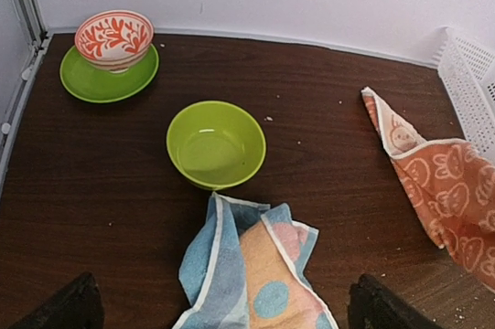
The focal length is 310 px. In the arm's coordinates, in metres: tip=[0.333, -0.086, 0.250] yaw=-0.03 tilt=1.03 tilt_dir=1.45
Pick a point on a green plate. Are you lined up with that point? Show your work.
Green plate: at (82, 77)
Spot straight below the gripper: (191, 312)
Error right in the picture: about -0.183 m
Error up in the picture: about 0.301 m
Picture right, in the arm's axes = (cos(yaw), sin(yaw)) = (cos(-0.03), sin(-0.03)) = (1.000, -0.030)
Picture up, in the arm's axes = (-sin(yaw), cos(yaw)) = (0.030, 1.000)
Move = error right * picture right + error up * picture up = -0.183 * (1.000, -0.030) + 0.301 * (0.030, 1.000) = (-0.174, 0.306) m
New position = tip + move = (0.333, -0.086) + (-0.174, 0.306) = (0.159, 0.220) m
Distance to move = sqrt((-0.174)^2 + 0.306^2) = 0.352 m
Lined up (within 0.02 m)? 0.352 >= 0.02, so no
